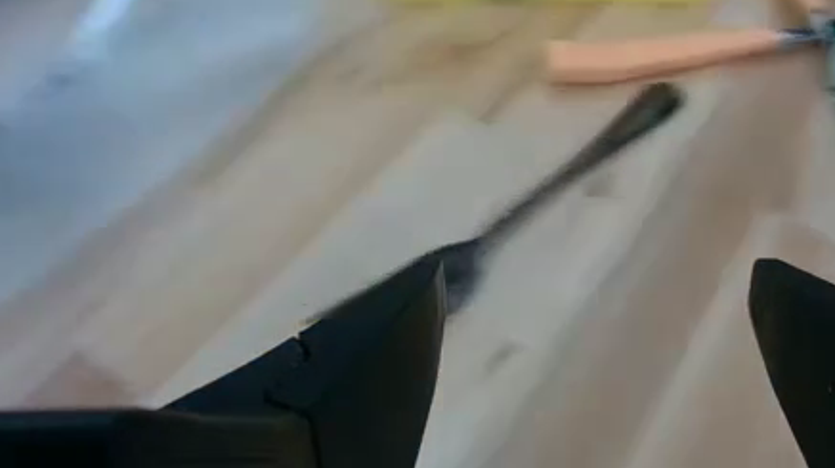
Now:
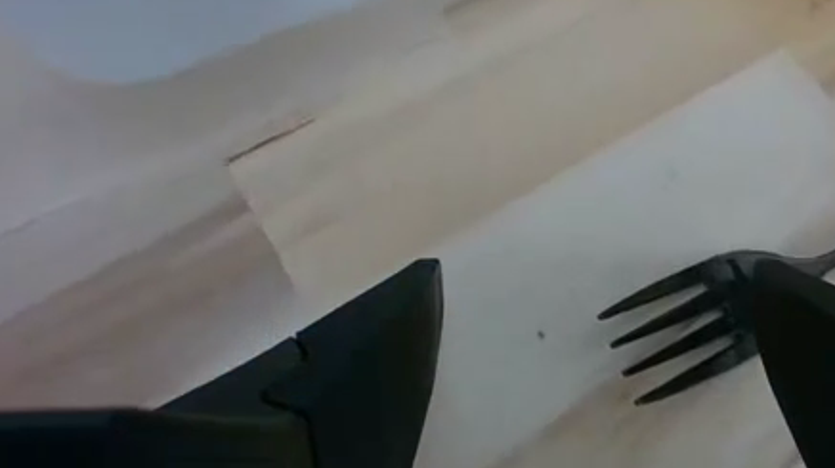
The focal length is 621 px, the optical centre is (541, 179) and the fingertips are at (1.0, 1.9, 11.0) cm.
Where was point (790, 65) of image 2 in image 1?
[454, 115]
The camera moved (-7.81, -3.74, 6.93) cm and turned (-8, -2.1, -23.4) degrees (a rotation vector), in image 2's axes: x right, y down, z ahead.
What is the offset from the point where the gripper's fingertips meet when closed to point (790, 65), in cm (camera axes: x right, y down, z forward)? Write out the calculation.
Same point in image 1: (454, 115)
Lens distortion: small
Corrected for the turn = (454, 115) rotated by (8, 2.1, 23.4) degrees = (525, 3)
Disparity in x = 525 − 790 = -265 px
Pixels from centre = 525 − 541 = -16 px
Depth = (focal length × move right − pixels from centre × move ahead) / disparity = (621 × (-7.81) − (-16) × 6.93) / (-265) = (-4850.01 − (-110.88)) / (-265) = -4739.13 / (-265) = 17.9 cm
Right of the camera = (x − centre x) × depth / focal length = (790 − 541) × 17.9 / 621 = 7.2 cm
Down from the camera = (y − centre y) × depth / focal length = (65 − 179) × 17.9 / 621 = -3.3 cm
From the fingertips = (right, down, depth) − fingertips = (7.2, -3.3, 17.9) − (1.0, 1.9, 11.0) = (6.2, -5.2, 6.9) cm
Would the fingertips close on that exact spot? no
